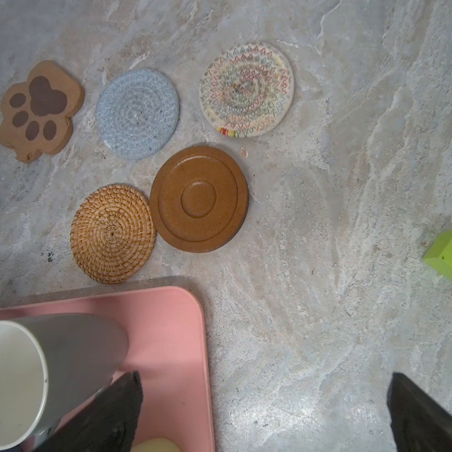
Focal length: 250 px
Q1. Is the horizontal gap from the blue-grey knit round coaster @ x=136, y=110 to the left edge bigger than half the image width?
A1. No

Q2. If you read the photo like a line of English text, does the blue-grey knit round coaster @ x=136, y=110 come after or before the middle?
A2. Before

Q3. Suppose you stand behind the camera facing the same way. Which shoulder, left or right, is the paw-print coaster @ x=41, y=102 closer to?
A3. Left

